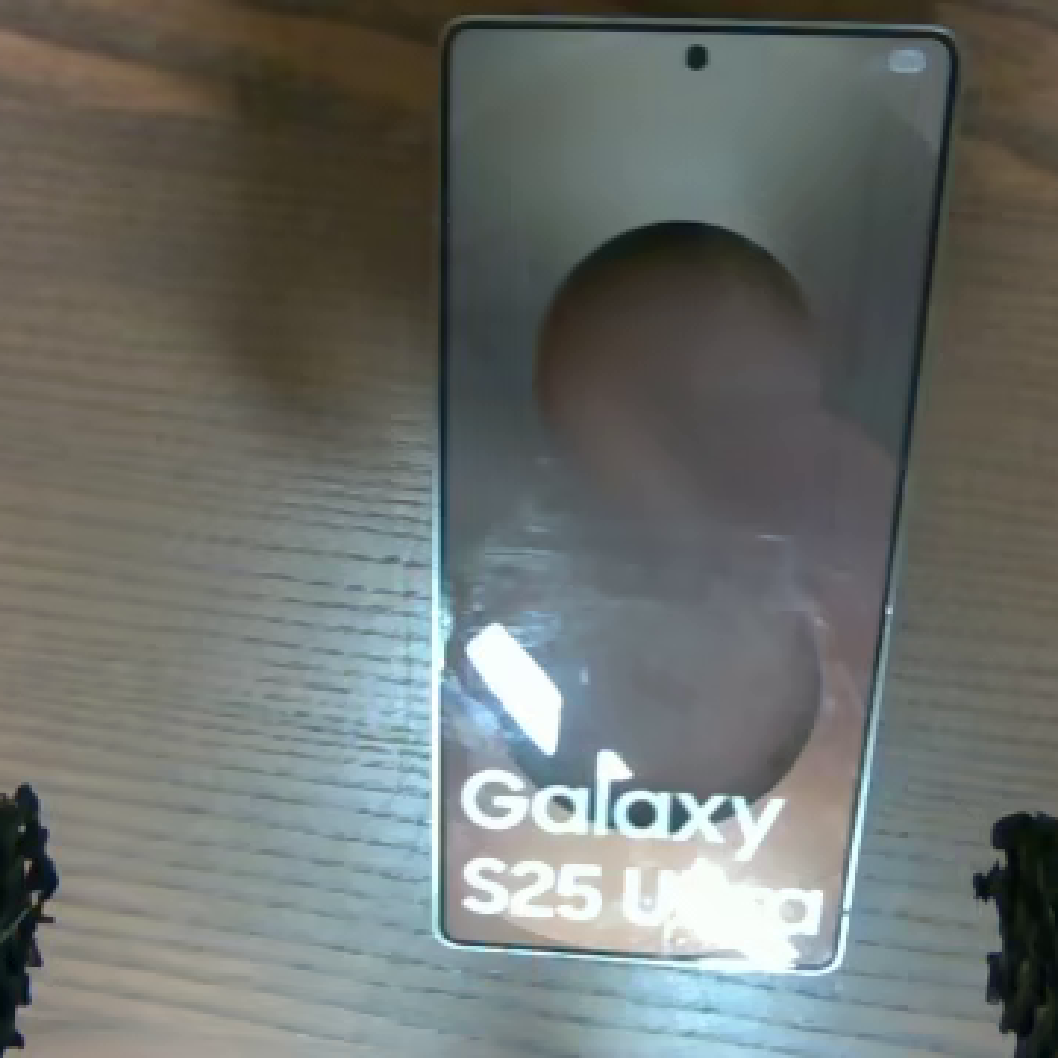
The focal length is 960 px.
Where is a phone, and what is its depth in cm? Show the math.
Location: (692, 163)
Edges: (438, 481), (899, 501)
Apparent span = √((899 - 438)² + (501 - 481)²) = 461 px
Physical span ≈ 7.5 cm
Depth = focal length × physical span / apparent span = 960 × 7.5 / 461 = 15.6 cm
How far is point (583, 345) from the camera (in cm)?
15.1
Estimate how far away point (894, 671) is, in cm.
17.3
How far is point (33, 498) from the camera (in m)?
0.17
